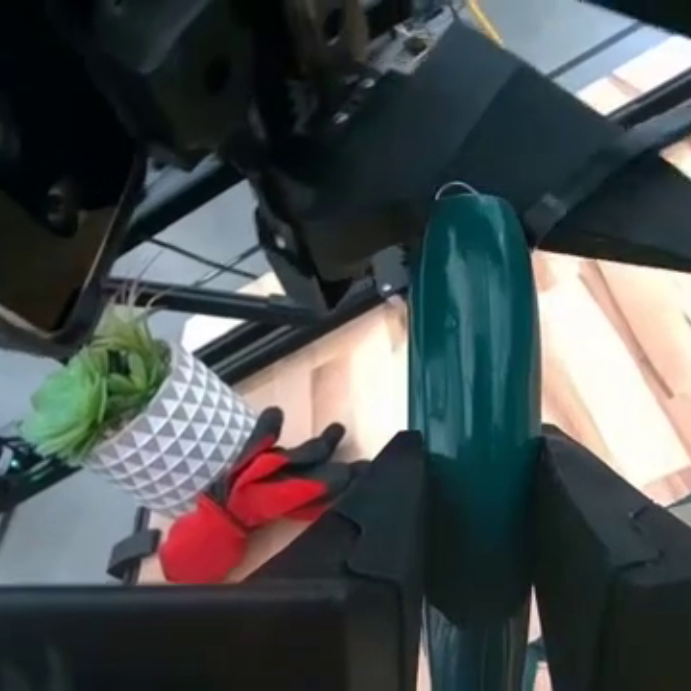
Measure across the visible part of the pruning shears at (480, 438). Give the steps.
Physical size: about 1.7 cm
Edge pixels: (423, 438), (536, 438)
Size in the image = 536 - 423 = 113 px
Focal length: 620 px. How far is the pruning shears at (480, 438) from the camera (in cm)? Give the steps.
Distance = focal length * physical size / size in the image = 620 * 1.7 / 113 = 9.3 cm
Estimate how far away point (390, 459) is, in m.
0.088
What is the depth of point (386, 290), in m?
0.619
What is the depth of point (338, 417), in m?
0.568
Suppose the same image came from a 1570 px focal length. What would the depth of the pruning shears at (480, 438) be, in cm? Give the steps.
Distance = focal length * physical size / size in the image = 1570 * 1.7 / 113 = 23.6 cm
